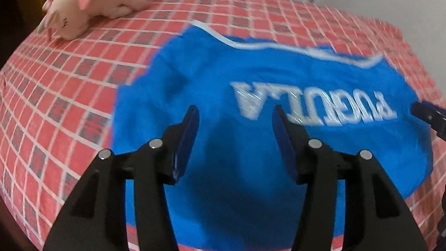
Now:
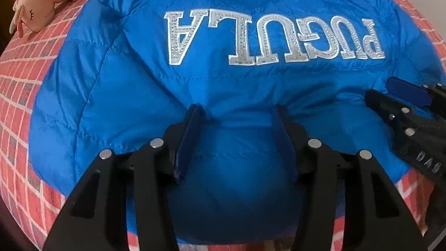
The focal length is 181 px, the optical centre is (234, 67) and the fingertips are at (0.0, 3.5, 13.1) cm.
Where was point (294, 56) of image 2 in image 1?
[332, 122]
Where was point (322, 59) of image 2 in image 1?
[350, 124]
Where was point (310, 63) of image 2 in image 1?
[342, 127]
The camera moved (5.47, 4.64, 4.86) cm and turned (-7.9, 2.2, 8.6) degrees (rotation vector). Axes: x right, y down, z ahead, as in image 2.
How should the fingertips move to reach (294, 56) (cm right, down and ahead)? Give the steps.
Match in image 1: (332, 122)
Lens distortion: too large to triangulate
Estimated depth ~ 13.2 cm
Right of the camera = (x - centre x) * depth / focal length = (294 - 234) * 13.2 / 181 = 4.4 cm
Down from the camera = (y - centre y) * depth / focal length = (56 - 67) * 13.2 / 181 = -0.8 cm
Offset = (right, down, depth) - fingertips = (4.4, -0.8, 13.2) - (0.0, 3.5, 13.1) = (4.4, -4.3, 0.1) cm
Between the fingers? no
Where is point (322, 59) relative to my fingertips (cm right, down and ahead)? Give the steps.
Match in image 1: (350, 124)
Lens distortion: too large to triangulate
Estimated depth ~ 13.2 cm
Right of the camera ~ 7.0 cm
Down from the camera ~ -0.6 cm
Offset = (right, down, depth) - fingertips = (7.0, -0.6, 13.2) - (0.0, 3.5, 13.1) = (7.0, -4.1, 0.1) cm
Between the fingers? no
